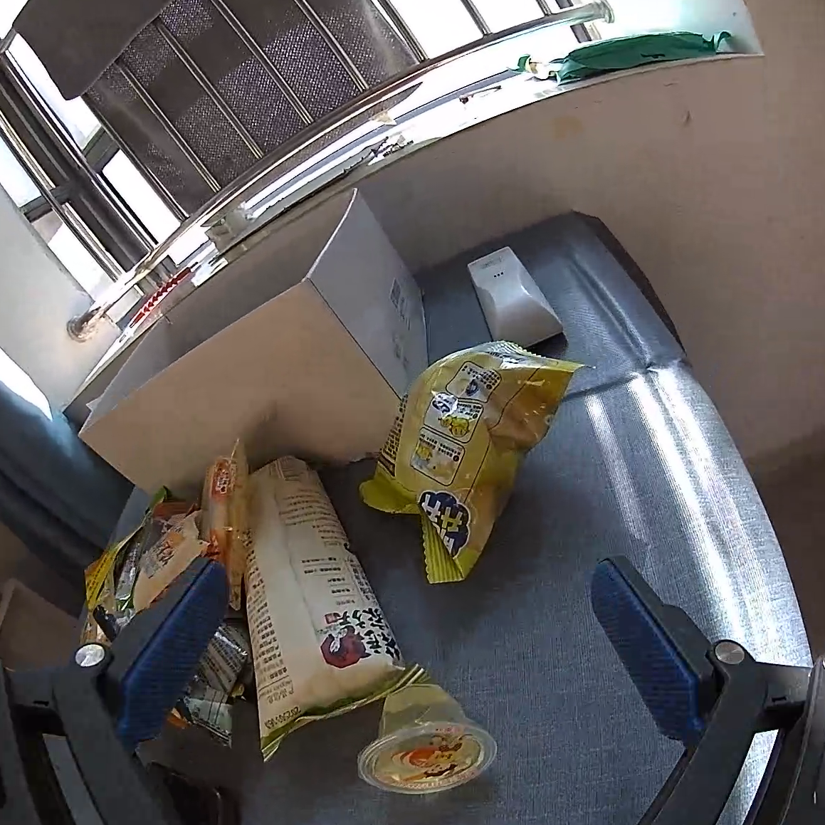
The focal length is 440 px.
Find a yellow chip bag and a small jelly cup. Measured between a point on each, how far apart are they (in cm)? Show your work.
Yellow chip bag: at (463, 457), depth ≈ 17.0 cm
Small jelly cup: at (424, 746), depth ≈ 11.4 cm
Gap in the image plane ≈ 9.2 cm
Depth gap = 17.0 - 11.4 = 5.6 cm
Total distance = √(gap in the image plane² + depth gap²) = √(9.2² + 5.6²) = 10.8 cm
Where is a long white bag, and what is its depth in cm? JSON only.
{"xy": [306, 584], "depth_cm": 18.3}
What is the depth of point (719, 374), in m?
0.491
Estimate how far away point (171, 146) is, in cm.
70.2
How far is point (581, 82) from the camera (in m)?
0.301
